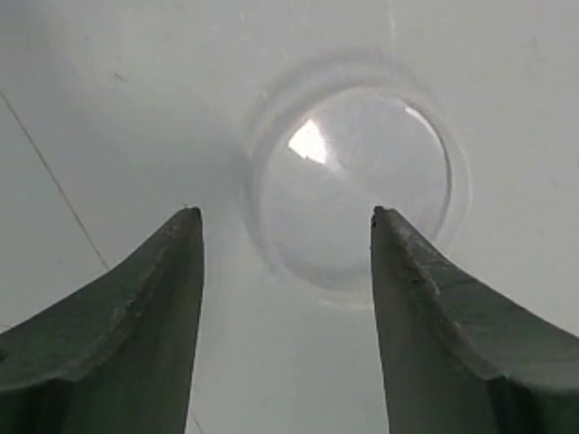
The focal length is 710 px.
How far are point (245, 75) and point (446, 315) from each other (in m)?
0.12

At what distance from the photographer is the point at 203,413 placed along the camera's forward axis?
216 millimetres

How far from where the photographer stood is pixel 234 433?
221 mm

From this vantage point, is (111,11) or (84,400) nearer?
(84,400)

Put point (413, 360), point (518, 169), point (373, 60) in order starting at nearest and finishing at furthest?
point (413, 360) < point (373, 60) < point (518, 169)

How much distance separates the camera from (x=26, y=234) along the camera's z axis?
18.7 cm

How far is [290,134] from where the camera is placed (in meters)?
0.20

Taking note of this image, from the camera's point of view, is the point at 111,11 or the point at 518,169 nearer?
the point at 111,11

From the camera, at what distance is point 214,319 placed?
0.687 feet

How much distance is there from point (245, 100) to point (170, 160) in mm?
26

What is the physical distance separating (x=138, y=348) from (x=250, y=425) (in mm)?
138

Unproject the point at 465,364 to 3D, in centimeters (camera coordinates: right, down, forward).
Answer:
(1.9, 1.5, 7.6)

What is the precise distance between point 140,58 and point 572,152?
14.4cm

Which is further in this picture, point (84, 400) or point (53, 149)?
point (53, 149)

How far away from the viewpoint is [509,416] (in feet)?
0.19

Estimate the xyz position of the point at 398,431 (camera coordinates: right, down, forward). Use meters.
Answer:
(0.018, 0.034, 0.117)

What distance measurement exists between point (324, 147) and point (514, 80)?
0.07 meters

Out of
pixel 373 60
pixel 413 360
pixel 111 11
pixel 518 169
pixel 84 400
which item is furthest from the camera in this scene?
pixel 518 169

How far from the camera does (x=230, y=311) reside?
0.21 m

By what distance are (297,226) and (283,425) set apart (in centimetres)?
6.4

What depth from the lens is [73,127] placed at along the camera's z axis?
18.3cm

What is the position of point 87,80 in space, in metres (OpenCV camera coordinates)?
(-0.052, -0.036, 0.181)

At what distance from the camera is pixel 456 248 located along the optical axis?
9.00 inches
